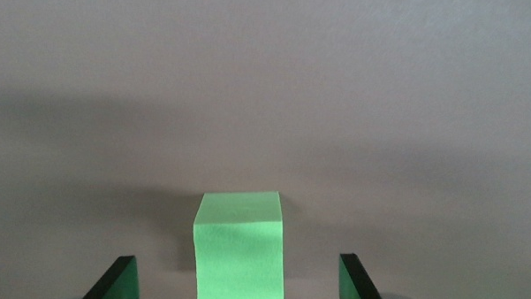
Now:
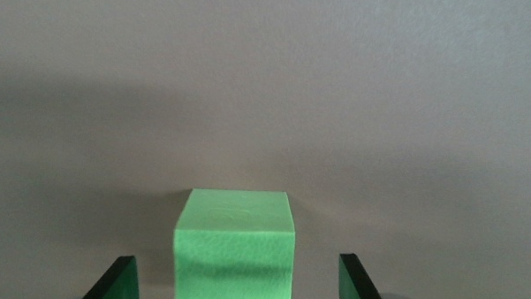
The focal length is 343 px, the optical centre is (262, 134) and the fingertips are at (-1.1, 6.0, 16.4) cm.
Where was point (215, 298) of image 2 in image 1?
[226, 274]
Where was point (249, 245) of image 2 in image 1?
[249, 233]
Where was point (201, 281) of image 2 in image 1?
[215, 262]
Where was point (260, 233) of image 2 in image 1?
[256, 223]
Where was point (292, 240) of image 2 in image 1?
[280, 227]
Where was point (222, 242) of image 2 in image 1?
[229, 232]
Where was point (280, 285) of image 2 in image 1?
[274, 261]
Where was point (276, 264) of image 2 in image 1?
[270, 245]
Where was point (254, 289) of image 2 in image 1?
[255, 266]
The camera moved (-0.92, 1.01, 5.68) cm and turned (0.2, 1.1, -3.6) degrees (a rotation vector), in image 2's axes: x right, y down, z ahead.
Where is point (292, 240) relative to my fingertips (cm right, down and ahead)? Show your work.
Same point in image 1: (280, 227)
Lens distortion: small
Without the rotation = (280, 227) rotated by (-0.2, -1.1, 3.6) degrees = (268, 229)
Parallax in x = 268 − 292 = -24 px
Pixels from centre = 268 − 262 = 6 px
Depth = (focal length × move right − pixels from centre × move ahead) ÷ parallax = (343 × (-0.92) − 6 × 5.68) ÷ (-24) = (-315.56 − 34.08) ÷ (-24) = -349.64 ÷ (-24) = 14.6 cm
Right of the camera = (x − centre x) × depth ÷ focal length = (292 − 262) × 14.6 ÷ 343 = 1.3 cm
Down from the camera = (y − centre y) × depth ÷ focal length = (240 − 134) × 14.6 ÷ 343 = 4.5 cm
From the fingertips = (right, down, depth) − fingertips = (1.3, 4.5, 14.6) − (-1.1, 6.0, 16.4) = (2.4, -1.5, -1.8) cm
Between the fingers? maybe
